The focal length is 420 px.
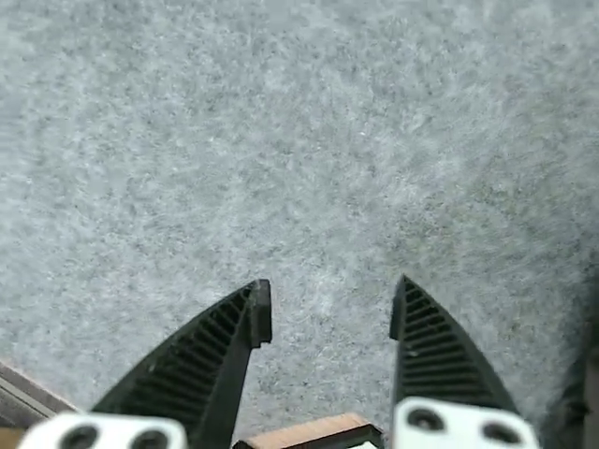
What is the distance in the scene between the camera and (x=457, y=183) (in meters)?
0.181

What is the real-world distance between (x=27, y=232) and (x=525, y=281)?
0.226m

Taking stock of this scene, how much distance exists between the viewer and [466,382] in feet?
0.282

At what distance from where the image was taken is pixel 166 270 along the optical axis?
198 mm

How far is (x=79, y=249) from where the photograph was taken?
19.7cm

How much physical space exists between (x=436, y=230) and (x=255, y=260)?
8.1cm

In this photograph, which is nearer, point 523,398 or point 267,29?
point 267,29

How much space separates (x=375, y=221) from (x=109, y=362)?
14.7 cm

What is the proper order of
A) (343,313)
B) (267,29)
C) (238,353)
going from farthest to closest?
(343,313)
(267,29)
(238,353)

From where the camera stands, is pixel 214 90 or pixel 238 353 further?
pixel 214 90

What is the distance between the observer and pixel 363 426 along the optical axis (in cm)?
21.5

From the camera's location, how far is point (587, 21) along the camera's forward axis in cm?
16.2

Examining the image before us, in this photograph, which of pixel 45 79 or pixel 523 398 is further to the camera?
pixel 523 398

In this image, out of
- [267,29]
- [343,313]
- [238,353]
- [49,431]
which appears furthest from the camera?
[343,313]

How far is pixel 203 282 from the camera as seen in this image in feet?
0.652

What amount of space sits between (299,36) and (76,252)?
137 mm

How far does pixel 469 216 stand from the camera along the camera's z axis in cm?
18.4

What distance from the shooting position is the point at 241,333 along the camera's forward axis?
11.1cm

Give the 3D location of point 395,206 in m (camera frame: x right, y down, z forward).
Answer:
(0.046, -0.006, 0.185)

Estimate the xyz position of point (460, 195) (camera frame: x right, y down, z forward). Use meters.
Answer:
(0.073, -0.011, 0.182)

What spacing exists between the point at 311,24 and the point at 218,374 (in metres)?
0.135

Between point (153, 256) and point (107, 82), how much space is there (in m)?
0.077

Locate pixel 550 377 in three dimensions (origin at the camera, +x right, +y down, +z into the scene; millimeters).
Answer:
(125, 75, 204)
